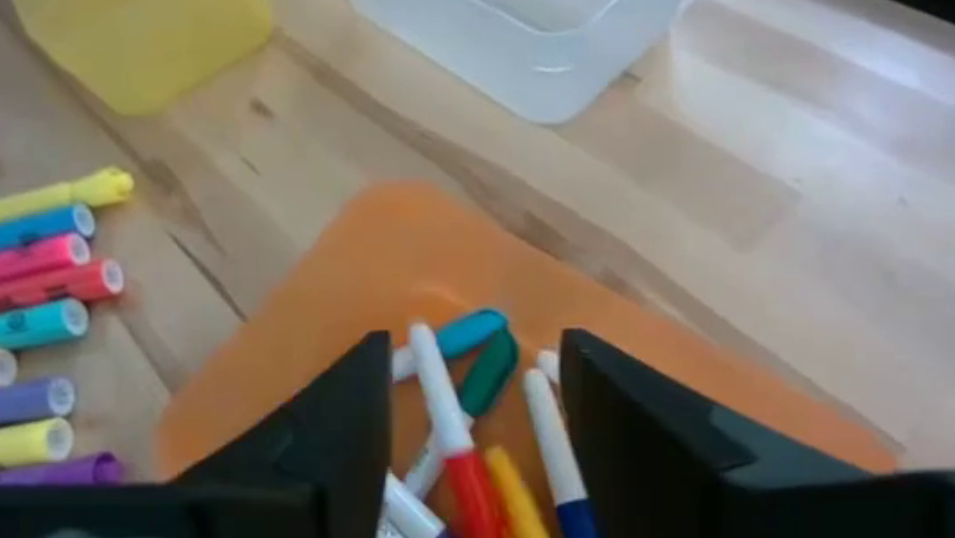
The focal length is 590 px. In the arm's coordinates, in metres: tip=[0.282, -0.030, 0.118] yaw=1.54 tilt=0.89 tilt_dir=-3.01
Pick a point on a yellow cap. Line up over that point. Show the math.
Yellow cap: pixel (529, 531)
Spot straight below the gripper: (524, 474)
Gap right in the picture: about 0.001 m
Gap up in the picture: about -0.019 m
Picture right, in the arm's axes = (cos(yaw), sin(yaw)) = (cos(1.54), sin(1.54)) = (0.031, 1.000)
Picture up, in the arm's axes = (-sin(yaw), cos(yaw)) = (-1.000, 0.031)
Move = gap right * picture right + gap up * picture up = 0.001 * (0.031, 1.000) + (-0.019) * (-1.000, 0.031) = (0.019, 0.000) m
Goal = tip + move = (0.282, -0.030) + (0.019, 0.000) = (0.301, -0.030) m
Distance to move = sqrt(0.019^2 + 0.000^2) = 0.019 m
Lined up already (within 0.02 m)? 0.019 < 0.02, so yes
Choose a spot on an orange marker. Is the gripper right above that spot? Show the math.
Orange marker: pixel (90, 282)
Spot straight below the gripper: (524, 474)
Gap right in the picture: about -0.199 m
Gap up in the picture: about 0.092 m
Picture right, in the arm's axes = (cos(yaw), sin(yaw)) = (cos(1.54), sin(1.54)) = (0.031, 1.000)
Picture up, in the arm's axes = (-sin(yaw), cos(yaw)) = (-1.000, 0.031)
Move = gap right * picture right + gap up * picture up = -0.199 * (0.031, 1.000) + 0.092 * (-1.000, 0.031) = (-0.098, -0.196) m
Goal = tip + move = (0.282, -0.030) + (-0.098, -0.196) = (0.184, -0.226) m
Distance to move = sqrt((-0.098)^2 + (-0.196)^2) = 0.219 m
Lined up (within 0.02 m)? 0.219 >= 0.02, so no
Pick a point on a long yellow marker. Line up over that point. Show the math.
Long yellow marker: pixel (103, 187)
Spot straight below the gripper: (524, 474)
Gap right in the picture: about -0.210 m
Gap up in the picture: about 0.150 m
Picture right, in the arm's axes = (cos(yaw), sin(yaw)) = (cos(1.54), sin(1.54)) = (0.031, 1.000)
Picture up, in the arm's axes = (-sin(yaw), cos(yaw)) = (-1.000, 0.031)
Move = gap right * picture right + gap up * picture up = -0.210 * (0.031, 1.000) + 0.150 * (-1.000, 0.031) = (-0.157, -0.205) m
Goal = tip + move = (0.282, -0.030) + (-0.157, -0.205) = (0.125, -0.235) m
Distance to move = sqrt((-0.157)^2 + (-0.205)^2) = 0.258 m
Lined up already (within 0.02 m)? 0.258 >= 0.02, so no
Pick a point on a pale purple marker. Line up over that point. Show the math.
Pale purple marker: pixel (31, 400)
Spot straight below the gripper: (524, 474)
Gap right in the picture: about -0.209 m
Gap up in the picture: about 0.035 m
Picture right, in the arm's axes = (cos(yaw), sin(yaw)) = (cos(1.54), sin(1.54)) = (0.031, 1.000)
Picture up, in the arm's axes = (-sin(yaw), cos(yaw)) = (-1.000, 0.031)
Move = gap right * picture right + gap up * picture up = -0.209 * (0.031, 1.000) + 0.035 * (-1.000, 0.031) = (-0.041, -0.208) m
Goal = tip + move = (0.282, -0.030) + (-0.041, -0.208) = (0.241, -0.238) m
Distance to move = sqrt((-0.041)^2 + (-0.208)^2) = 0.212 m
Lined up already (within 0.02 m)? 0.212 >= 0.02, so no
